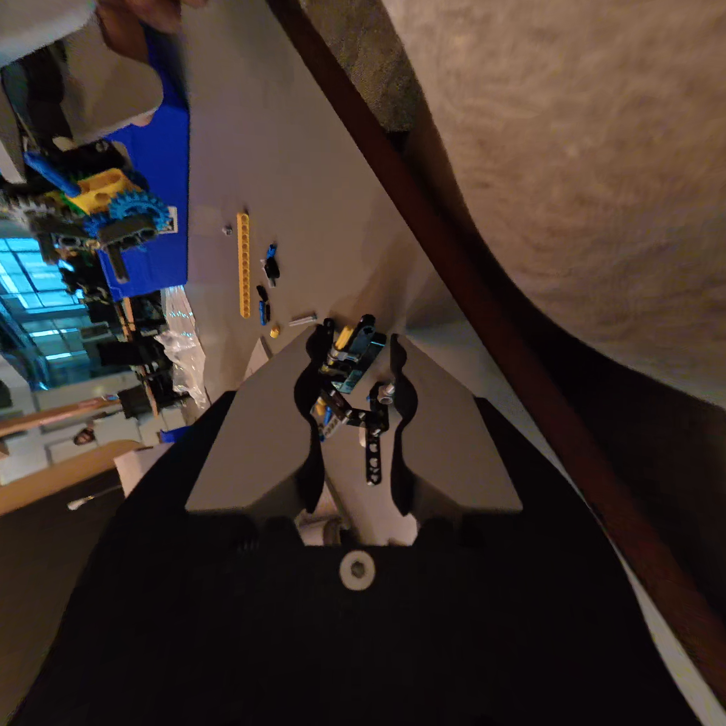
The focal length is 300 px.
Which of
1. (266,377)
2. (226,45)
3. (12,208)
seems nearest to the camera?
(266,377)

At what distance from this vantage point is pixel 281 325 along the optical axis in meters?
0.27

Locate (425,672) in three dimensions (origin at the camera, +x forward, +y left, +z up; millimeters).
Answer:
(40, -8, -41)

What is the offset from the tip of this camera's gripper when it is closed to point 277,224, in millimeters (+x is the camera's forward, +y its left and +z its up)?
(78, 65, 91)

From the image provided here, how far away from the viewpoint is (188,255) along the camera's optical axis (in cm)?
45.5

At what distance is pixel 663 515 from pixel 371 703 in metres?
0.14

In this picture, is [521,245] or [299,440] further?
[299,440]

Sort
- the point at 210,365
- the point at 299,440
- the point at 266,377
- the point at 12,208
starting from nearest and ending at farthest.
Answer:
the point at 299,440 → the point at 266,377 → the point at 12,208 → the point at 210,365

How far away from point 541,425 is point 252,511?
10.6cm

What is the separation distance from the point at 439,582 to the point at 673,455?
12.7 centimetres

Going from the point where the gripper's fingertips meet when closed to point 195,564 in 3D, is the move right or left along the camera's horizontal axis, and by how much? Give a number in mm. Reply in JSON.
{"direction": "left", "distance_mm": 30}

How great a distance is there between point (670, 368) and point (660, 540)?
0.320 feet

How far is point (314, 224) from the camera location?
7.65 inches

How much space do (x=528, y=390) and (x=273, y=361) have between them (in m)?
0.10

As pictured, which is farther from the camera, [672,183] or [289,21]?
[289,21]

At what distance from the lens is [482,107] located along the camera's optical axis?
1.93 inches

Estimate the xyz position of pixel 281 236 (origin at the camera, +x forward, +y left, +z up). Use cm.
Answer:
(22.9, 6.1, 9.6)

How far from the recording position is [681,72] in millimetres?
30

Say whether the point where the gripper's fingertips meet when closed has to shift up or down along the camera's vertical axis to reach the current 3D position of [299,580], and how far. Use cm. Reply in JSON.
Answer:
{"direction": "down", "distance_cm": 4.9}

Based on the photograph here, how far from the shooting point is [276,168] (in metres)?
0.21

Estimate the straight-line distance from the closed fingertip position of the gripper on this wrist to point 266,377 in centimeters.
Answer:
6.4

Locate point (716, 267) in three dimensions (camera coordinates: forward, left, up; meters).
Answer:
(0.037, -0.043, 0.012)

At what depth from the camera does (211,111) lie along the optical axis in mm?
270

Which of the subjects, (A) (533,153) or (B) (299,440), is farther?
(B) (299,440)

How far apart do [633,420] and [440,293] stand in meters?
0.09

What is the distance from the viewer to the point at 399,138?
6.43 inches

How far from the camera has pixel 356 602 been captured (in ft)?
0.15
